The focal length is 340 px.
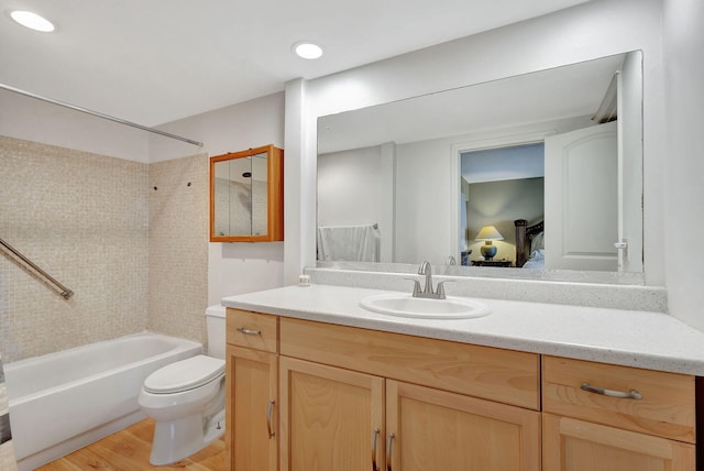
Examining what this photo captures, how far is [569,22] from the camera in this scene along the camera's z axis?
4.66 feet

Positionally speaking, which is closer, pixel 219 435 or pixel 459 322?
pixel 459 322

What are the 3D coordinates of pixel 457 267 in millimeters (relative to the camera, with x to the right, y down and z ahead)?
(513, 159, 1654)

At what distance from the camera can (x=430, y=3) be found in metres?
1.39

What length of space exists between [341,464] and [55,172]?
2.71m

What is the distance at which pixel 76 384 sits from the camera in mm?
1897

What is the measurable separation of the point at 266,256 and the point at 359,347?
4.25 ft

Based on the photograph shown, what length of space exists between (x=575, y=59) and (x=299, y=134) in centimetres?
141

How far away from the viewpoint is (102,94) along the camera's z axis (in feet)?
7.38

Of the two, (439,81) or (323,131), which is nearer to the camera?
(439,81)

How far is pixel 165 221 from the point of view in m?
2.86

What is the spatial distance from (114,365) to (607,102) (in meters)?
3.51

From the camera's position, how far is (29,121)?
2.30m

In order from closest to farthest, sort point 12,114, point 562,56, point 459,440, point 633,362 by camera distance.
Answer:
point 633,362 < point 459,440 < point 562,56 < point 12,114

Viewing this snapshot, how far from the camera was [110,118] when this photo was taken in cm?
201

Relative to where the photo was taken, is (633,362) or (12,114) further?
(12,114)

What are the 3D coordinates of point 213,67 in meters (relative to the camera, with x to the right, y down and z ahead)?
(-0.78, -0.95, 1.92)

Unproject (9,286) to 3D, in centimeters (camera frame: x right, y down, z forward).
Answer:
(-221, 33, 218)

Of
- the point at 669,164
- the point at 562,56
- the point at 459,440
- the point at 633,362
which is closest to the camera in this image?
the point at 633,362

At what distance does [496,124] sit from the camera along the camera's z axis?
157cm

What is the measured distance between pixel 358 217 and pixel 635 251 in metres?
1.24

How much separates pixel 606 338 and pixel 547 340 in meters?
0.17

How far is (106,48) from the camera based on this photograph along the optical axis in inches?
67.2
